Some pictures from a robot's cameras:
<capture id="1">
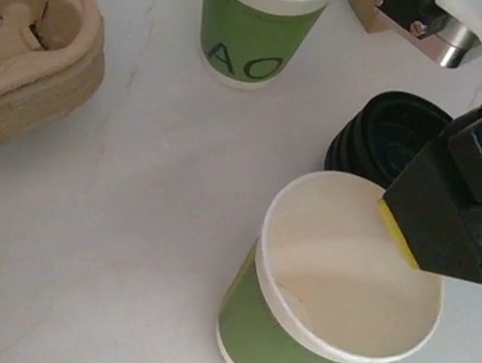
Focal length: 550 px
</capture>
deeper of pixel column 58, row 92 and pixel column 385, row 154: pixel column 385, row 154
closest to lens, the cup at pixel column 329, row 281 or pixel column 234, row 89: the cup at pixel column 329, row 281
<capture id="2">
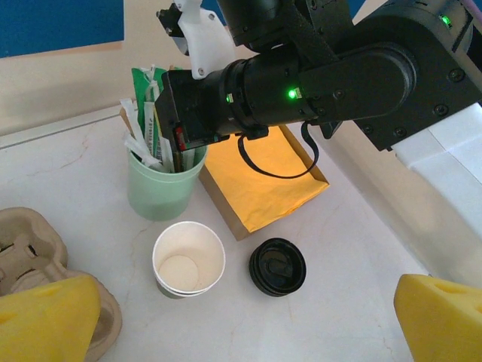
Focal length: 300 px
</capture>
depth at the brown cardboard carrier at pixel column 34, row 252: 0.381 metres
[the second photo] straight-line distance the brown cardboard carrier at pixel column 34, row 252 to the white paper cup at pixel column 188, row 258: 0.205 metres
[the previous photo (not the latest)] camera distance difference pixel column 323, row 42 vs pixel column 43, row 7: 0.120 metres
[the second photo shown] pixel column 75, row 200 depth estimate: 0.468 metres
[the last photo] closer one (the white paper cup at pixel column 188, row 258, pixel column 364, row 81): pixel column 364, row 81
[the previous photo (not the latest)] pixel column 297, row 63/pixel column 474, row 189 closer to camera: pixel column 474, row 189
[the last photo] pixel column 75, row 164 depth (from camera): 0.497 metres
